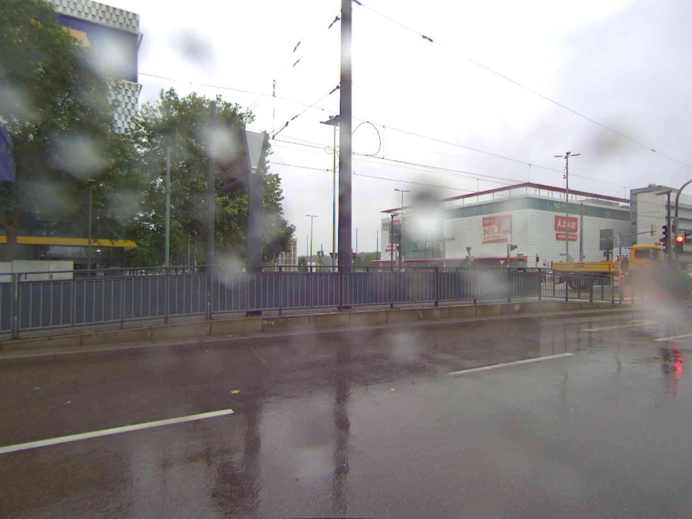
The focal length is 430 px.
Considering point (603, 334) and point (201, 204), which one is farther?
point (201, 204)

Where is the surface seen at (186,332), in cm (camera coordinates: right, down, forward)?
(-281, 123, 739)

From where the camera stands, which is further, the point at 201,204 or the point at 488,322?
the point at 201,204

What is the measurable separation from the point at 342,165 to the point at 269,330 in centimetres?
405

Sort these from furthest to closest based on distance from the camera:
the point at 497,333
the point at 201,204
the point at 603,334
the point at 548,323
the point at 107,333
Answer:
the point at 201,204 → the point at 603,334 → the point at 548,323 → the point at 497,333 → the point at 107,333

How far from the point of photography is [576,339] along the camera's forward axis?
14311mm

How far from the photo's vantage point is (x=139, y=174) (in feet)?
105

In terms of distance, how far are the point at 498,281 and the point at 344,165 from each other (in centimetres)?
566

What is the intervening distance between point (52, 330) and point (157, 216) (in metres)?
30.0

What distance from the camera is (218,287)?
7874mm

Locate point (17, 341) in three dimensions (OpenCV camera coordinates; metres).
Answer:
(-4.80, 1.14, 6.07)

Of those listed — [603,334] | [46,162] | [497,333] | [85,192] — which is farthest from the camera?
[85,192]

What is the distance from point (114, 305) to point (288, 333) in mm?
3003

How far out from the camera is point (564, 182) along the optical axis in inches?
1949

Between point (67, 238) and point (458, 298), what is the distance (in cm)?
4881

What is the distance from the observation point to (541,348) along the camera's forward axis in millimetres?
13192

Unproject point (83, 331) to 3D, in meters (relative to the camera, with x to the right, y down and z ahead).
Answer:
(-4.08, 1.08, 6.50)

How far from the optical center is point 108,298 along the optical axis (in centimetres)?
680

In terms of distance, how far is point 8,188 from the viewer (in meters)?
33.3

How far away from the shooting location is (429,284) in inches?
422

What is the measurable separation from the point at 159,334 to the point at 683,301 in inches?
800

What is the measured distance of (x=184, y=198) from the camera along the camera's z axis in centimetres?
3551
